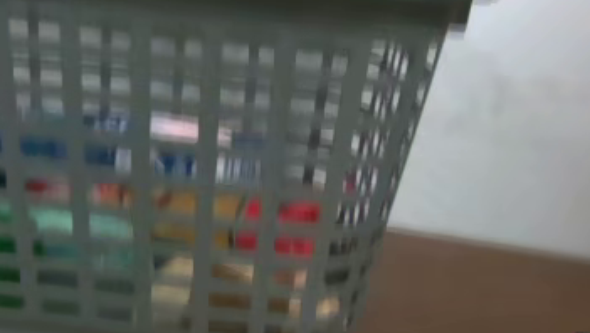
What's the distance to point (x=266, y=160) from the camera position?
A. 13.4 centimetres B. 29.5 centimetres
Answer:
B. 29.5 centimetres
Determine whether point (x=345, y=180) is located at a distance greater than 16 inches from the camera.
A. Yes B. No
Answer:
B. No
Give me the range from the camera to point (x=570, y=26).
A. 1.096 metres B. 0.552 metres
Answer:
B. 0.552 metres
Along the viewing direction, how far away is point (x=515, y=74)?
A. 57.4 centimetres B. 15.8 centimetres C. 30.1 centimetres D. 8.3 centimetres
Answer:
A. 57.4 centimetres
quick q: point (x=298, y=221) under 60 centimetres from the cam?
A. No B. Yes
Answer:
B. Yes
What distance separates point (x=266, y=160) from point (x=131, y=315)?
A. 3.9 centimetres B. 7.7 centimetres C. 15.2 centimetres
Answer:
C. 15.2 centimetres
